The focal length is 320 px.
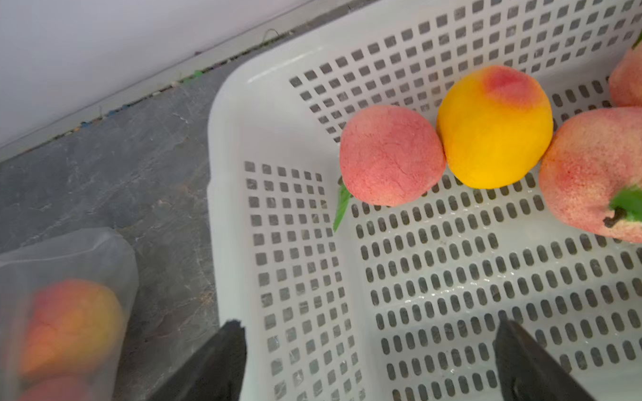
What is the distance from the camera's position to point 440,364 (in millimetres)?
228

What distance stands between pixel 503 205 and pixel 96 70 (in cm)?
41.7

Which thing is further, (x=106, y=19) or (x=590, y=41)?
(x=106, y=19)

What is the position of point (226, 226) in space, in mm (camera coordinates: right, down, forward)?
(-49, 12, 185)

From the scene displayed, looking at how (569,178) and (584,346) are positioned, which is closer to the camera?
(569,178)

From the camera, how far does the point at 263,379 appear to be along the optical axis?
6.85 inches

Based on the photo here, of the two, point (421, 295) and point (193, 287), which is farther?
point (193, 287)

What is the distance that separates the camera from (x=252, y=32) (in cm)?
33.0

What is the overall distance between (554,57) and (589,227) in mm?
112

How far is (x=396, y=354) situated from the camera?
239 mm

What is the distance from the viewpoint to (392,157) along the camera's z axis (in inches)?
7.28

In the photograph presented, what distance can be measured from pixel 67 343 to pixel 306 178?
20.1 cm

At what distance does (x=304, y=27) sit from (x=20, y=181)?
374mm

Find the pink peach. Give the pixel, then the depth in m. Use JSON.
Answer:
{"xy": [392, 155], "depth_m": 0.185}

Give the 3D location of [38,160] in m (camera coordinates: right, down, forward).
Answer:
(-0.322, -0.047, 0.420)

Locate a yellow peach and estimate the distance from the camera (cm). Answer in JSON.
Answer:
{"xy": [495, 127], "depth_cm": 16.4}

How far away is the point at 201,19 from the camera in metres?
0.315

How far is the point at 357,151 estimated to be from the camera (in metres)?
0.194

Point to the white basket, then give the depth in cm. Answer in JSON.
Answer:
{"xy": [228, 159], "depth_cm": 19.2}

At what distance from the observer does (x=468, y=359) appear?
8.74 inches
